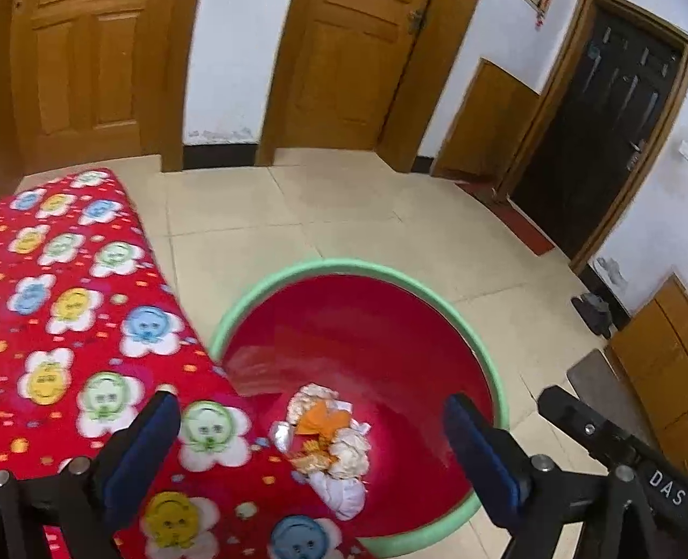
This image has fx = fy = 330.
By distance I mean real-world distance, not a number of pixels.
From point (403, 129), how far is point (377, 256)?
roughly 105.3 cm
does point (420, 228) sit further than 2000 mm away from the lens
no
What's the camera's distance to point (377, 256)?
I'd say 126.9 cm.
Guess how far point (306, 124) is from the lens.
170.4 cm, roughly.
